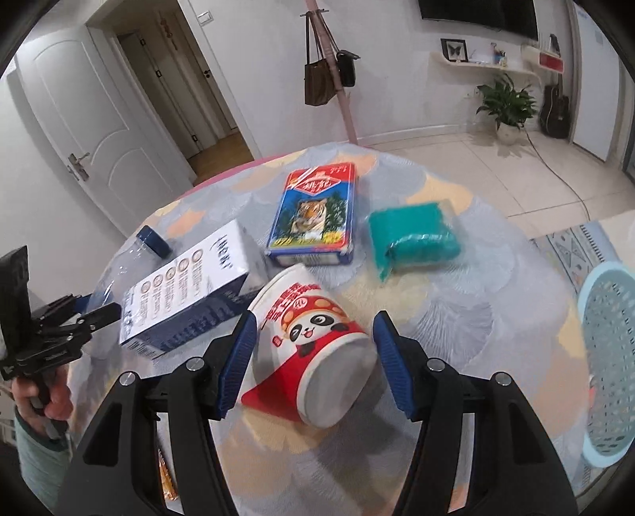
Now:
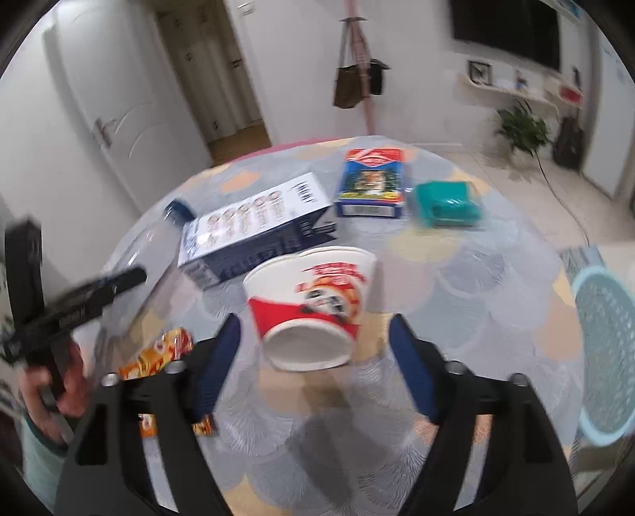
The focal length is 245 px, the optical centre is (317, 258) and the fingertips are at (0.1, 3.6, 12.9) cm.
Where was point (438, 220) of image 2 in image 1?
[399, 266]
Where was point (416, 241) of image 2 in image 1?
[372, 297]
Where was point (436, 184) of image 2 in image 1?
[396, 213]
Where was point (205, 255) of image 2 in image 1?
[138, 334]
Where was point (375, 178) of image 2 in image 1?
[315, 213]
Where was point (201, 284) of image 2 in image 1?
[148, 355]
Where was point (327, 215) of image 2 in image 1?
[250, 281]
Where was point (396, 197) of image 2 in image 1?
[340, 240]
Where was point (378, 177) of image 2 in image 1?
[318, 210]
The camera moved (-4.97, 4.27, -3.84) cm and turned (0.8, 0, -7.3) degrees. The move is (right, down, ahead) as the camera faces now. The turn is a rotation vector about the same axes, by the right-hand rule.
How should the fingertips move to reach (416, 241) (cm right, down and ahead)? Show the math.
Match in image 1: (372, 297)
Lens distortion: small
With the camera's turn undone = (372, 297) rotated by (-0.8, 0, 7.3) degrees = (367, 307)
Parallax in y = 307 - 241 = 66 px
Pixels from centre = 307 - 258 = 49 px
Depth = (focal length · move down - pixels from centre · move ahead) / parallax = (245 · 4.27 - 49 · (-3.84)) / 66 = (1046.15 - (-188.16)) / 66 = 1234.31 / 66 = 18.7 cm
Right of the camera ≈ 8.1 cm
Down from the camera ≈ -1.3 cm
Offset = (right, down, depth) - fingertips = (8.1, -1.3, 18.7) - (0.1, 3.6, 12.9) = (8.0, -4.9, 5.8) cm
Between the fingers? no
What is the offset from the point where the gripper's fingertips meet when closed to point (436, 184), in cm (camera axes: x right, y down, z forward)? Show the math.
Match in image 1: (396, 213)
Lens distortion: too large to triangulate
Depth ≈ 18.4 cm
Right of the camera ≈ 10.2 cm
Down from the camera ≈ -6.3 cm
Offset = (right, down, depth) - fingertips = (10.2, -6.3, 18.4) - (0.1, 3.6, 12.9) = (10.1, -9.9, 5.5) cm
Between the fingers? no
